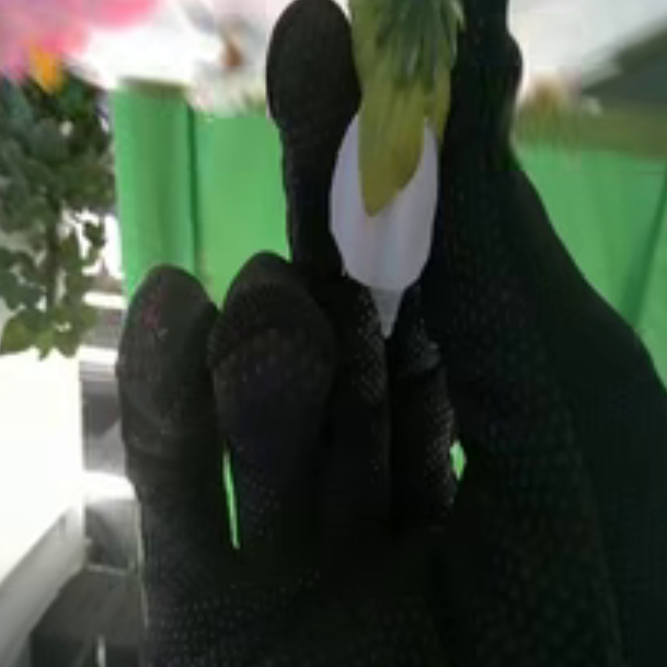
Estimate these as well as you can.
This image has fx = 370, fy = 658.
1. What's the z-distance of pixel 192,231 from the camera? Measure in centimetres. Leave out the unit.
116.5
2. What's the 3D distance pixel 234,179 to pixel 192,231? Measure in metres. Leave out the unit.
0.168
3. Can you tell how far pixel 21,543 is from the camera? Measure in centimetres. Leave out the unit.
268.8
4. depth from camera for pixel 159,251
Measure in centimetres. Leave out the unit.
116.3
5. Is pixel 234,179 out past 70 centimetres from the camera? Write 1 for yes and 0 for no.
1
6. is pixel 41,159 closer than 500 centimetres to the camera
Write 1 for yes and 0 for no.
1
